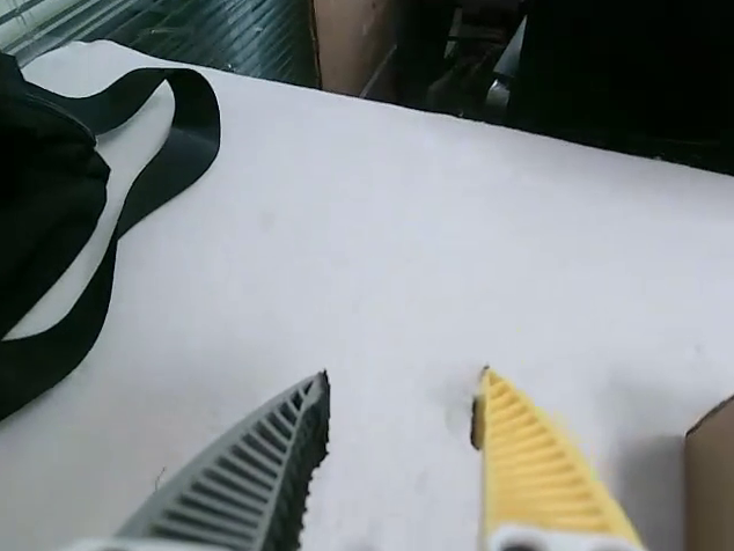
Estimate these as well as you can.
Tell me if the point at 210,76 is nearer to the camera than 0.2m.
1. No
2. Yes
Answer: 1. No
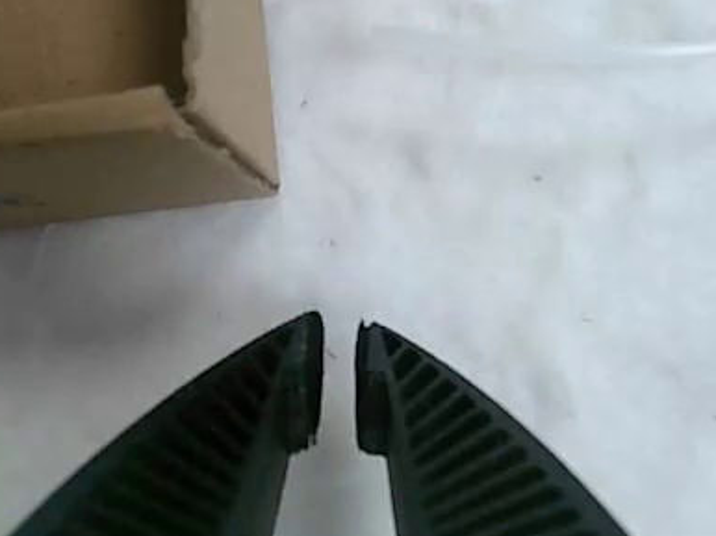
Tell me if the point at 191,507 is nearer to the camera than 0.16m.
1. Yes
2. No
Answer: 1. Yes
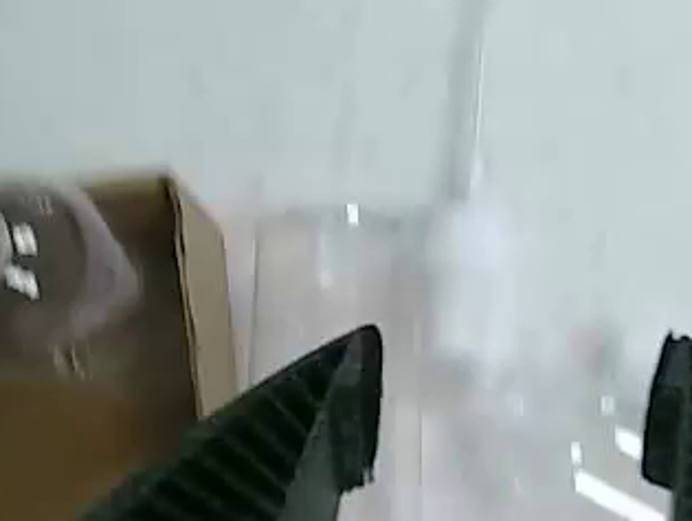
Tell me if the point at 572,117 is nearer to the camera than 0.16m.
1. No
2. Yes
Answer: 1. No
